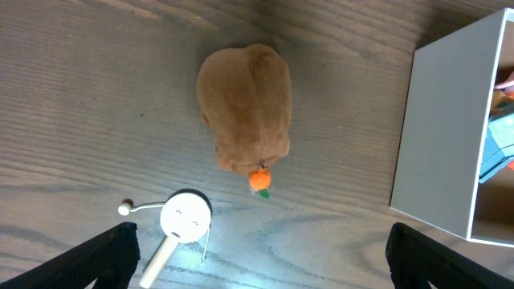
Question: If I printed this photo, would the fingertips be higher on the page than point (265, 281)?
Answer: Yes.

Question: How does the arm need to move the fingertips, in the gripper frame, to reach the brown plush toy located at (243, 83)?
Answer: Left: 1.1 cm, up: 2.8 cm, forward: 12.6 cm.

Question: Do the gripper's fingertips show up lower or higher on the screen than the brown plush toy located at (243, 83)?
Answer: Lower.

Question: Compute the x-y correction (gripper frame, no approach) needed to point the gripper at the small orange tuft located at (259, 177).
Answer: Right: 0.1 cm, down: 5.7 cm.

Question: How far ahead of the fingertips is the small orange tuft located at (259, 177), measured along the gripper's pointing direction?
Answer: 12.7 cm.

